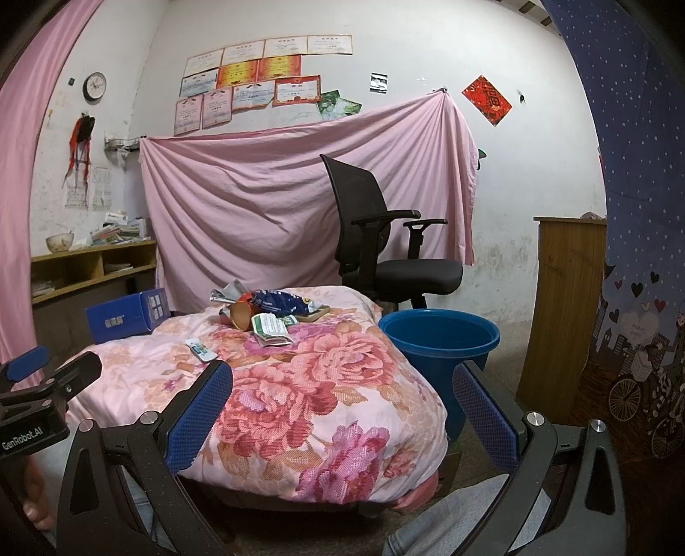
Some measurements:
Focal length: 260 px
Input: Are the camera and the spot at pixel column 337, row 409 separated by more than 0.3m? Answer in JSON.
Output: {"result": false}
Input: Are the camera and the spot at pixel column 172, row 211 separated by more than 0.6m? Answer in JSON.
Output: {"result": true}
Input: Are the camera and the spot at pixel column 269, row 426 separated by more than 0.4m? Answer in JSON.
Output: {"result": false}
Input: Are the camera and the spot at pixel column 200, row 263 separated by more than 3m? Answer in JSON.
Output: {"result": false}
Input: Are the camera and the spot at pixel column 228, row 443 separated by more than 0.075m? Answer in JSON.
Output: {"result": true}
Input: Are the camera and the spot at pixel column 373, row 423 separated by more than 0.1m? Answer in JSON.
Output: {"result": true}
